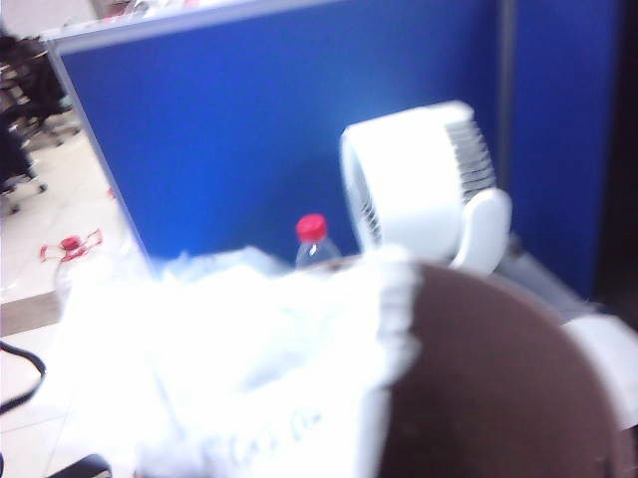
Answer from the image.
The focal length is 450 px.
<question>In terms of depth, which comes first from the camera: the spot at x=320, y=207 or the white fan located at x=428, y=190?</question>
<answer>the white fan located at x=428, y=190</answer>
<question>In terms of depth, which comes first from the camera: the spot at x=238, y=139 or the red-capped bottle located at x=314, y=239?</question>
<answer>the red-capped bottle located at x=314, y=239</answer>
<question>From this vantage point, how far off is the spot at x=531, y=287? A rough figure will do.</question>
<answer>about 667 mm</answer>
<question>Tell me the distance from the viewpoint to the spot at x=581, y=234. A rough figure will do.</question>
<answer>about 591 mm</answer>
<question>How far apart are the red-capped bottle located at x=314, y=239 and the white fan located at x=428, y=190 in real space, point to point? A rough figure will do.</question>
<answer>about 140 mm</answer>
